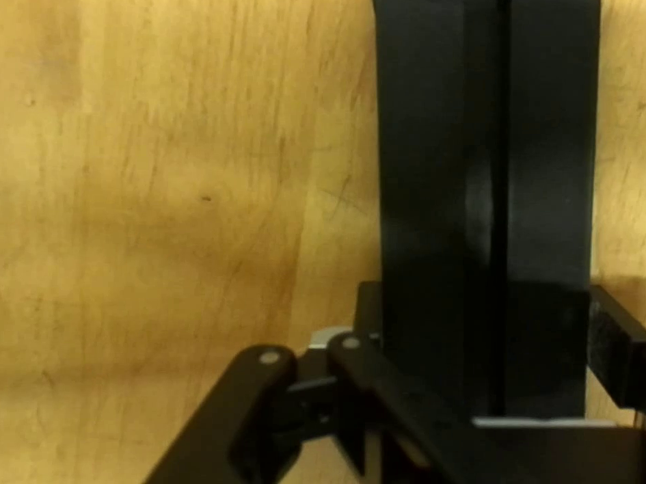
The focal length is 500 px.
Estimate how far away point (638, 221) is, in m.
0.166
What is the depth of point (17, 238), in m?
0.169
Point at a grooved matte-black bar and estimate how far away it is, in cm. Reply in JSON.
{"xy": [555, 18], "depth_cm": 13.3}
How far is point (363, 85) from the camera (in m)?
0.161
